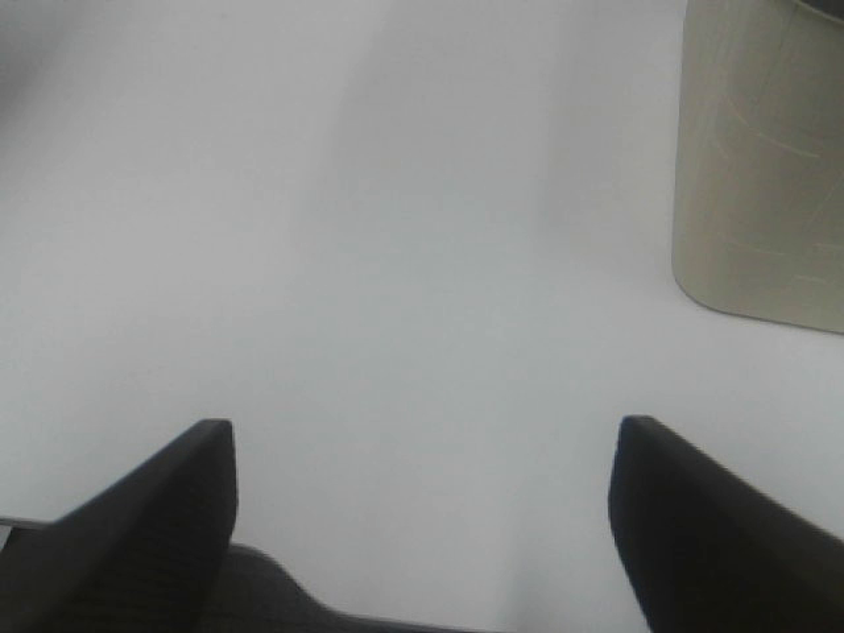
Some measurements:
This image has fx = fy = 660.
Horizontal and vertical move so the jaws point at the beige container seen at (760, 145)? No need to be exact.
right 6 in; up 1 in

In the approach direction, what's the distance between the fingertips and the beige container seen at (760, 145)? No need to be exact.
around 8 in

